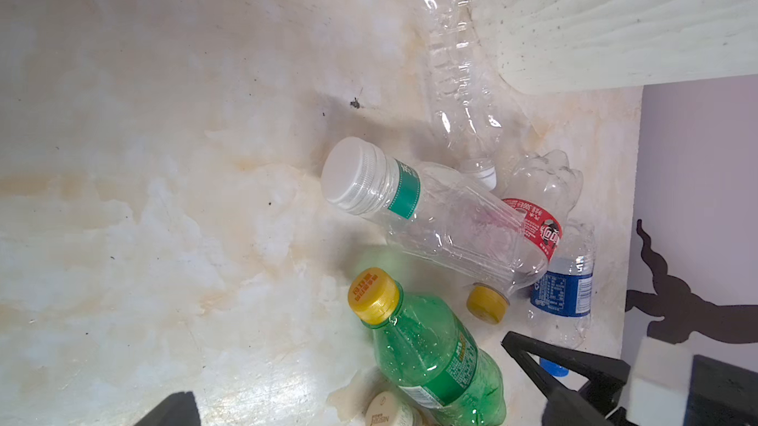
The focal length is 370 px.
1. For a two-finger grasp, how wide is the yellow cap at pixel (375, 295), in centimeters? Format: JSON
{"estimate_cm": 2.9}
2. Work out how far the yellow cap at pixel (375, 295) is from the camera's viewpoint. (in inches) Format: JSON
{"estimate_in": 8.6}
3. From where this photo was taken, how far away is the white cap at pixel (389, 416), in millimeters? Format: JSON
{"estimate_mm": 253}
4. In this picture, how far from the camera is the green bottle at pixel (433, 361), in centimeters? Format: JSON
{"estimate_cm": 22.9}
